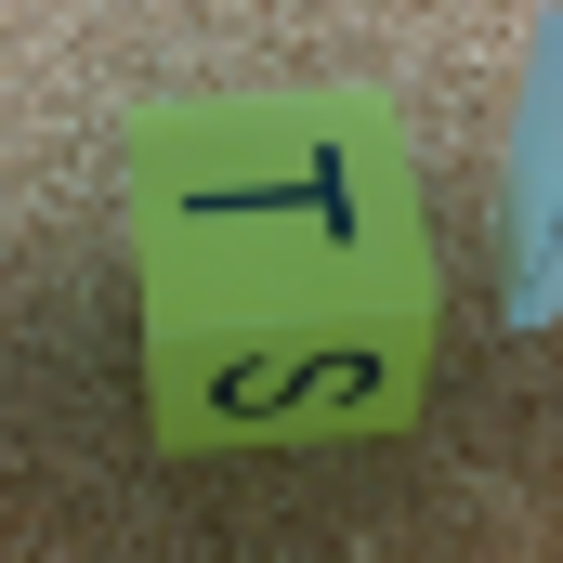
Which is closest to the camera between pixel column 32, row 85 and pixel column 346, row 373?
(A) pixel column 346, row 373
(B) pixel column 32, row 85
A
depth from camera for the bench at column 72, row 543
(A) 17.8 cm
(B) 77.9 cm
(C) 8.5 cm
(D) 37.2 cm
A
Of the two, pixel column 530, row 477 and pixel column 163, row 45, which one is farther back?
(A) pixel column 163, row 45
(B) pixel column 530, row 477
A
